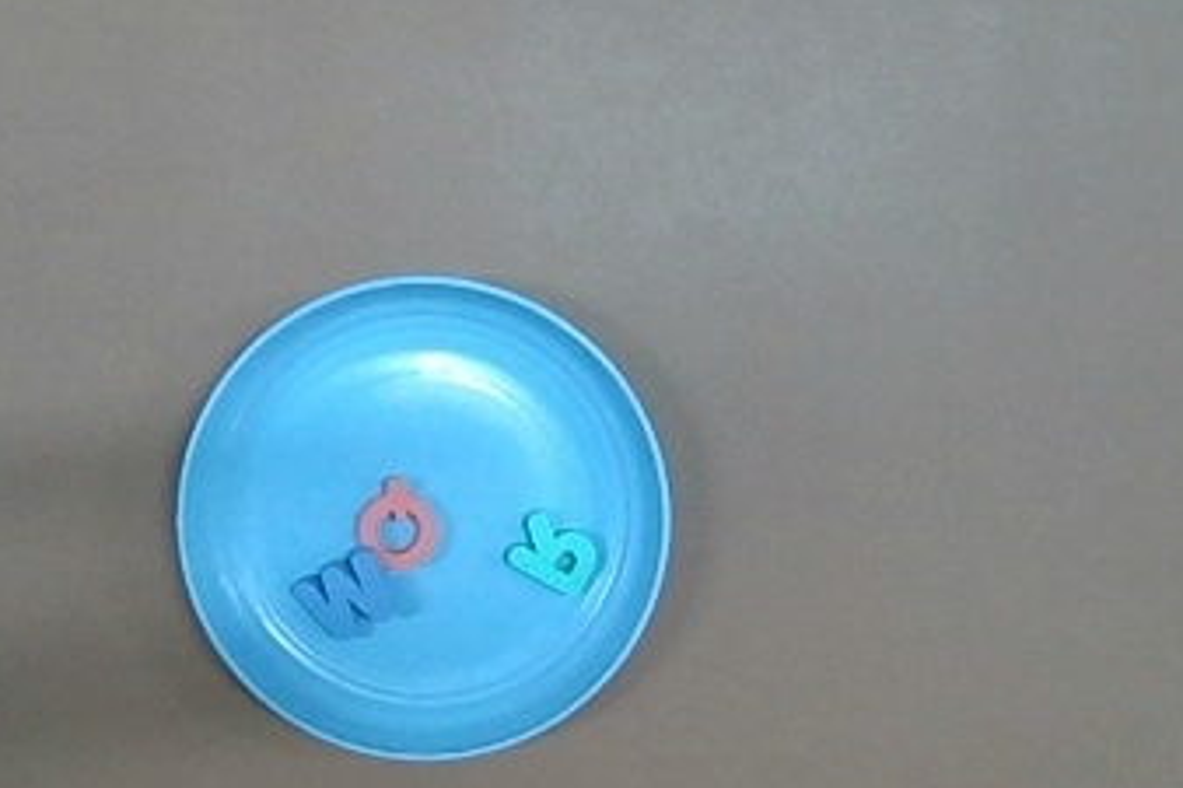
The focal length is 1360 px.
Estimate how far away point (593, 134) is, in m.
0.549
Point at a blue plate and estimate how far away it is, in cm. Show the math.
Location: (425, 481)
Opposite edges: (180, 518), (666, 518)
Span in pixels = 666 - 180 = 486 px
Physical span ≈ 19.5 cm
Distance = focal length · physical span / span in pixels = 1360 · 19.5 / 486 = 54.6 cm
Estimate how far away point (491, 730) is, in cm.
55.8
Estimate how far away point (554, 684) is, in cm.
55.9
